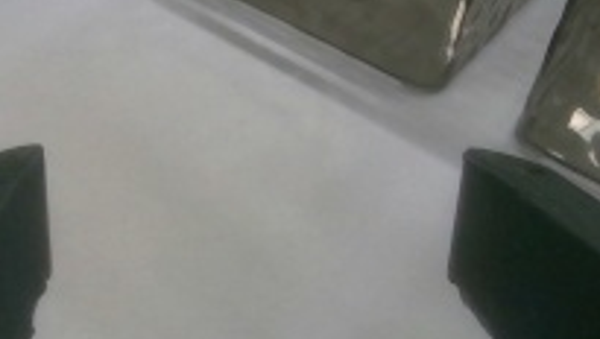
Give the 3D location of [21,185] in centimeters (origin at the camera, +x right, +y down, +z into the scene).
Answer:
(-3.8, 0.2, 8.3)

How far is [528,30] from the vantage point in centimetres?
29.4

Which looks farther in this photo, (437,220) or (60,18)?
(60,18)

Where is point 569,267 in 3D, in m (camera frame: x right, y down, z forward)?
(0.032, 0.012, 0.083)

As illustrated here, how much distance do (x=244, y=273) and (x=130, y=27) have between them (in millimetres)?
139

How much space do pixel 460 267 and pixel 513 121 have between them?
16.4 centimetres

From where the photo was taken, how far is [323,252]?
0.708 feet

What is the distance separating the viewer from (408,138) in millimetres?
250

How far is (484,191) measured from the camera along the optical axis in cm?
9.9

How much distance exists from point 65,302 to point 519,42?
0.21m

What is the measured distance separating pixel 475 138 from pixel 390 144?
0.03m

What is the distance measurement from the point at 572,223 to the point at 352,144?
0.16 m

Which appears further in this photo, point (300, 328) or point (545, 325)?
point (300, 328)

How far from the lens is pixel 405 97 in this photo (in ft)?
0.87

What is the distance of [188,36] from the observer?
283 millimetres

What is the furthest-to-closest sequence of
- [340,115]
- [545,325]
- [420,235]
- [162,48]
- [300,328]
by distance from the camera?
[162,48] → [340,115] → [420,235] → [300,328] → [545,325]

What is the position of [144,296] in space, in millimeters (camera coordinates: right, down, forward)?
(-50, 41, 200)

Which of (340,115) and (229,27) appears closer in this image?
(340,115)

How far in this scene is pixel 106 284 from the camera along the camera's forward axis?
20.1cm

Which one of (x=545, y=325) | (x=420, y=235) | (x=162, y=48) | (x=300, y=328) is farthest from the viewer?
(x=162, y=48)

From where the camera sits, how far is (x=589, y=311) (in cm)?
8.1

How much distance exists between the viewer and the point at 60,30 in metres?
0.28

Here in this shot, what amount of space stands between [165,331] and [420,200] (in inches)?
3.89
